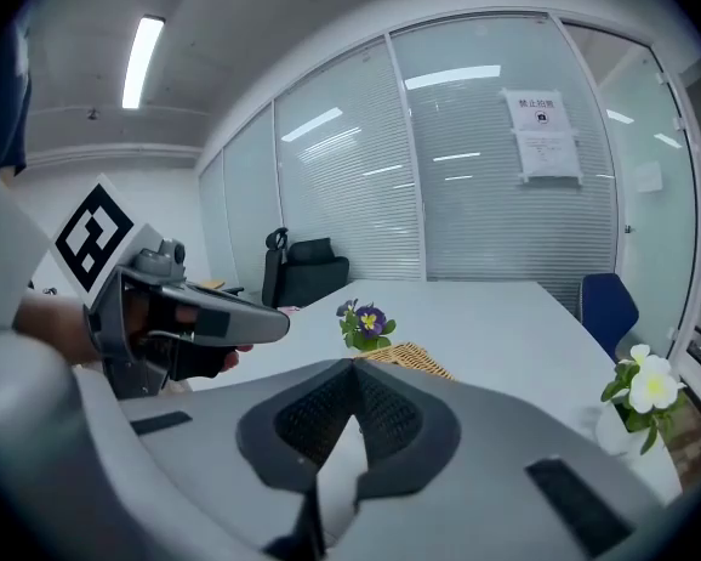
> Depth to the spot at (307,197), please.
That's 48.5 inches.
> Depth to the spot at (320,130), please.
That's 40.7 inches.
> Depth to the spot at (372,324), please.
That's 13.5 inches.
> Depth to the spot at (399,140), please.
That's 32.4 inches.
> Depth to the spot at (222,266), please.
That's 90.7 inches.
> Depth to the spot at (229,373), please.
That's 15.6 inches.
